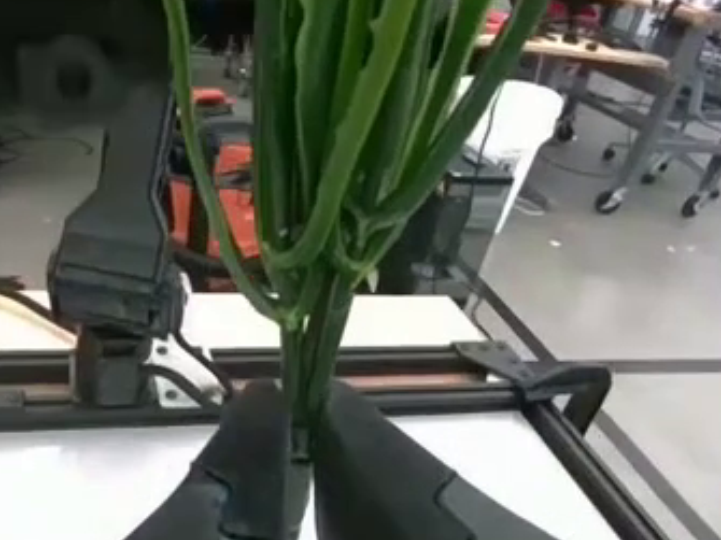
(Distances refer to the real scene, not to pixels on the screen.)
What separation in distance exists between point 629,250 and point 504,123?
992 mm

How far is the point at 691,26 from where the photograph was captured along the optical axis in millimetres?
3351

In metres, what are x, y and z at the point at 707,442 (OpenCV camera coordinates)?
(0.995, 0.507, 2.211)

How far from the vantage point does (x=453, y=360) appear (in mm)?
661

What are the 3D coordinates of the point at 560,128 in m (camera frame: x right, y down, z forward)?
(1.124, -0.817, 4.278)

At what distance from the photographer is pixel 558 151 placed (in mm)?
4331

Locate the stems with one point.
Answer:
(334,102)

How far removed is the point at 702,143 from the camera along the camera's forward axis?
382.3cm

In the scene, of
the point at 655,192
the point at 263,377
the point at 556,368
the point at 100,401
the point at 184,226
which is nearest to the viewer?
the point at 100,401

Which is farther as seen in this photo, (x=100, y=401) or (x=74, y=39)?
(x=100, y=401)

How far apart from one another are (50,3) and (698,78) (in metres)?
4.217

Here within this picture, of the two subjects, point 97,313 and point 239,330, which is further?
point 239,330

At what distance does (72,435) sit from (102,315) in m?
0.104

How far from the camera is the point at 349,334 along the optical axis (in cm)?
67.1

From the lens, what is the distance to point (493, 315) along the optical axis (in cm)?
257.4

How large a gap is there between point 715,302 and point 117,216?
121.50 inches

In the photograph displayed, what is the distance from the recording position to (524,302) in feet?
8.824

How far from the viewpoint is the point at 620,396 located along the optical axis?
231.1cm
